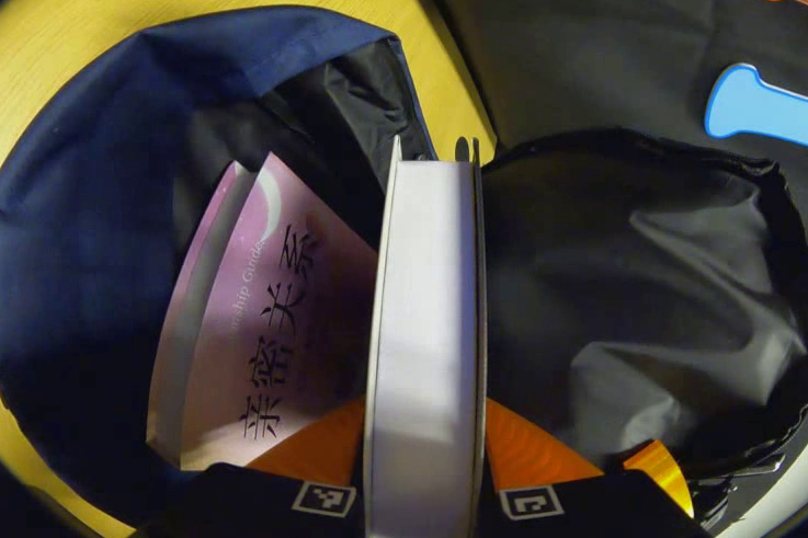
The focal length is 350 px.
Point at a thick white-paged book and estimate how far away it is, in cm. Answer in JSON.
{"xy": [422, 454], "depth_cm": 9.3}
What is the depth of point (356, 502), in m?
0.06
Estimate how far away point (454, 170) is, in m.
0.14
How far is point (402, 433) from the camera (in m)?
0.10
